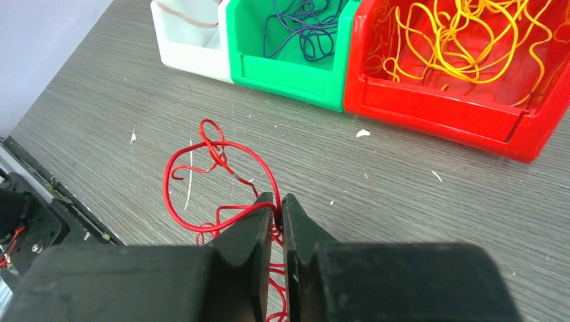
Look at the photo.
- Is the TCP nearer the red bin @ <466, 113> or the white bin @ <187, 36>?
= red bin
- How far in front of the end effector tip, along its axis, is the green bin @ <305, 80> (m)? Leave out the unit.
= 0.119
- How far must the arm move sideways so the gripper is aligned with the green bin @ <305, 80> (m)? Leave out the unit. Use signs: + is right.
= +0.023
